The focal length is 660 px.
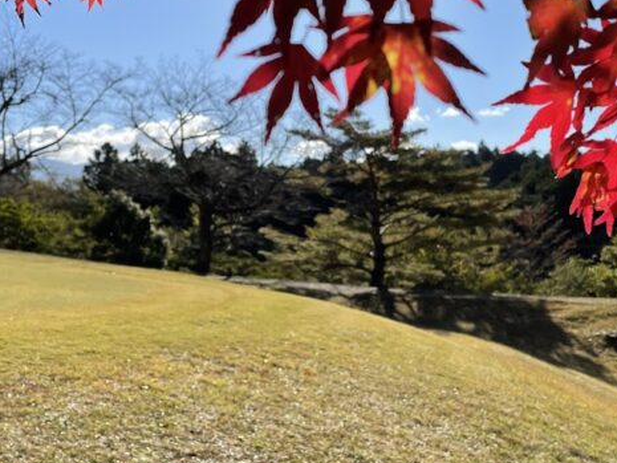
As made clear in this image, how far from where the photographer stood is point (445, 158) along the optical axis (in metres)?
14.8

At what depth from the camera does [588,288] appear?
1593 cm

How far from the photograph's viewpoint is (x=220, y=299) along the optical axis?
834cm

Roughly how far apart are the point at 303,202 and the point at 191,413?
1549cm

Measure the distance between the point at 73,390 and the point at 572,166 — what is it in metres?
3.58

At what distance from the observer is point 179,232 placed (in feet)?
72.7

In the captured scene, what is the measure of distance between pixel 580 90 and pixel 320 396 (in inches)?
157

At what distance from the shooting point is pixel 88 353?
4.85 metres

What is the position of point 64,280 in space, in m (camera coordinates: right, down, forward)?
(-3.33, 0.66, 8.99)

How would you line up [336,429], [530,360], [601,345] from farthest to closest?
[601,345], [530,360], [336,429]

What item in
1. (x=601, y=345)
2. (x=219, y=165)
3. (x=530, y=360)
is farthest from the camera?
(x=219, y=165)

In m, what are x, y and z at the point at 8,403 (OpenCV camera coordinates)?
(-1.68, 0.96, 3.75)

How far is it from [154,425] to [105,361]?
3.68 ft

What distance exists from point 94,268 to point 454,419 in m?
9.20

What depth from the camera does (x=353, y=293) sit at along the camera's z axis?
12659 millimetres

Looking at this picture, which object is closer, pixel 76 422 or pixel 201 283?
pixel 76 422

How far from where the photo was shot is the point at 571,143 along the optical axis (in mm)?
1246

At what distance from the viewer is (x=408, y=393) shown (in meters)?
5.22

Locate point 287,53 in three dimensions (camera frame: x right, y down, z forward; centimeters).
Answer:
(-3, -23, 83)

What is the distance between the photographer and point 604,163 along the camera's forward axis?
4.38 feet

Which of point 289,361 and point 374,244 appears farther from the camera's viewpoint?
point 374,244

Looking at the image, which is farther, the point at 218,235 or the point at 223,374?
the point at 218,235

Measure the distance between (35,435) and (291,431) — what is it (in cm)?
144
